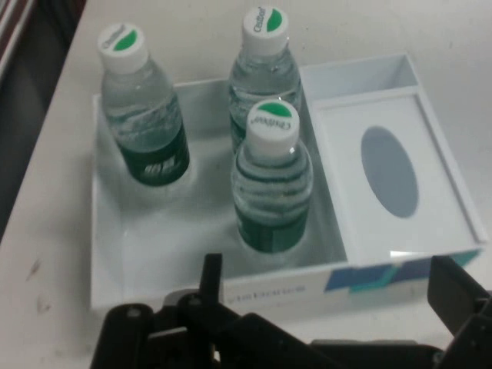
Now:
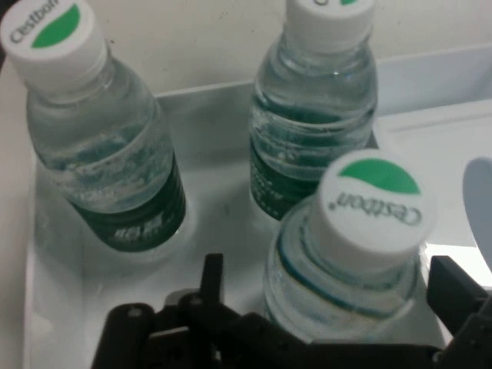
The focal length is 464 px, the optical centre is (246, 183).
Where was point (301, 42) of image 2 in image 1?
[250, 50]
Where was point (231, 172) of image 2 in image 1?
[222, 142]
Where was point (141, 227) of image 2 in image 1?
[161, 164]
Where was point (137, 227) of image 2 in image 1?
[159, 165]
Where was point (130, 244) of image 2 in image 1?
[153, 178]
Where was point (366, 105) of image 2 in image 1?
[291, 87]
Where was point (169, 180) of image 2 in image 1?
[179, 134]
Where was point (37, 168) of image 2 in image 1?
[96, 129]
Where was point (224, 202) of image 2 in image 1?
[216, 162]
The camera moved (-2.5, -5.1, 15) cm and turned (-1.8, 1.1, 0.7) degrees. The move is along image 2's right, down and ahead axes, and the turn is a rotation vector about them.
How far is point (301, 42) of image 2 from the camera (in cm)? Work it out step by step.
Match in image 1: (250, 50)
Lens distortion: small
Corrected for the turn = (250, 50) rotated by (1.8, -1.1, -0.7) degrees = (239, 34)
Disparity in x = 239 − 301 = -62 px
Pixels from centre = 239 − 246 = -7 px
Depth = (focal length × move right − pixels from centre × move ahead) / disparity = (464 × (-2.5) − (-7) × 15) / (-62) = (-1160 − (-105)) / (-62) = -1055 / (-62) = 17.0 cm
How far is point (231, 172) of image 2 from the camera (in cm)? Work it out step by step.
Match in image 1: (222, 142)
Lens distortion: small
Corrected for the turn = (222, 142) rotated by (1.8, -1.1, -0.7) degrees = (212, 128)
Disparity in y = 128 − 172 = -44 px
Pixels from centre = 128 − 183 = -55 px
Depth = (focal length × move down − pixels from centre × move ahead) / disparity = (464 × (-5.1) − (-55) × 15) / (-44) = (-2366.4 − (-825)) / (-44) = -1541.4 / (-44) = 35.0 cm
